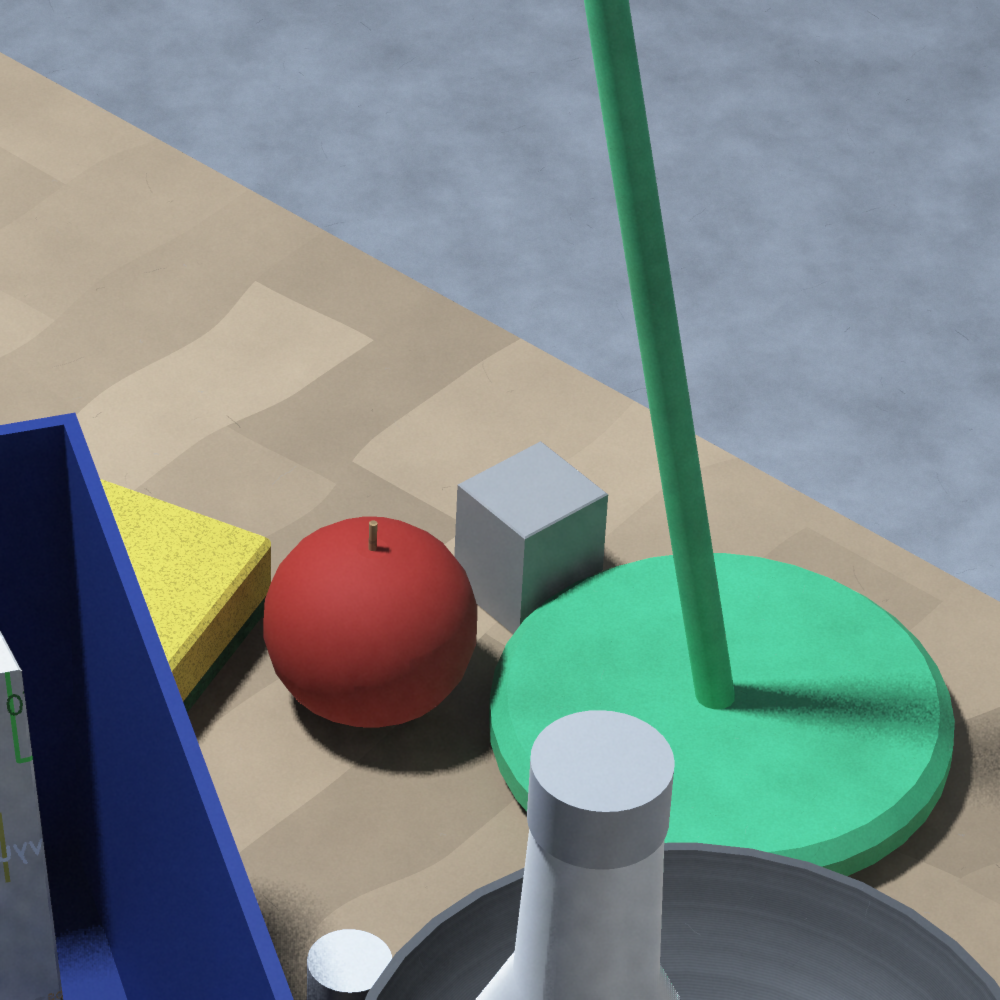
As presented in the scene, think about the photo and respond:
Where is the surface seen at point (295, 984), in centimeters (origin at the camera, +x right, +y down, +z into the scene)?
(-5.9, 14.0, 125.7)

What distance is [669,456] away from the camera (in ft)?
4.143

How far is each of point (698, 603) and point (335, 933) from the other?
0.157m

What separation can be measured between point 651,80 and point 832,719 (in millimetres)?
1734

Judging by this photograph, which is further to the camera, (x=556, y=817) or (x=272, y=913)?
(x=272, y=913)

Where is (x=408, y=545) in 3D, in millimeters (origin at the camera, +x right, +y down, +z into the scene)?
(-28, 14, 1313)

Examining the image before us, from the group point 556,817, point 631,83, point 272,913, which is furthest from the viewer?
point 272,913

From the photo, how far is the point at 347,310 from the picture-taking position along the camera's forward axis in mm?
1492

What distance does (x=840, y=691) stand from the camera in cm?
133.2

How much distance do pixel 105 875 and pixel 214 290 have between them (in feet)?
1.016

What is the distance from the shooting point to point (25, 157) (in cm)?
155.0

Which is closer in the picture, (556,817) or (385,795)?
(556,817)

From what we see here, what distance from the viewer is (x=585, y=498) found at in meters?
1.357

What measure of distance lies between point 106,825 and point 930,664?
275 mm

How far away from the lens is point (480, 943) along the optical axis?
4.028 ft

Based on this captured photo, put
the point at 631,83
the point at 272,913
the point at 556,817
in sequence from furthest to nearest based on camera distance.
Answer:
the point at 272,913 > the point at 631,83 > the point at 556,817

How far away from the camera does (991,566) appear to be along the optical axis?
2.652 metres

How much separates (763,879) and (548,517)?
16.0cm

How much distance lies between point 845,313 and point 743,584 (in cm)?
148.0

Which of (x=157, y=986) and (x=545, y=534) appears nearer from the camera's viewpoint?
(x=157, y=986)

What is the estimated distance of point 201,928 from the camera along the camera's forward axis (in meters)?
1.105

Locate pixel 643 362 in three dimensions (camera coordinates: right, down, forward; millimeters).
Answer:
(41, -39, 1246)

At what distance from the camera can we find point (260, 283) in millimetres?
1501
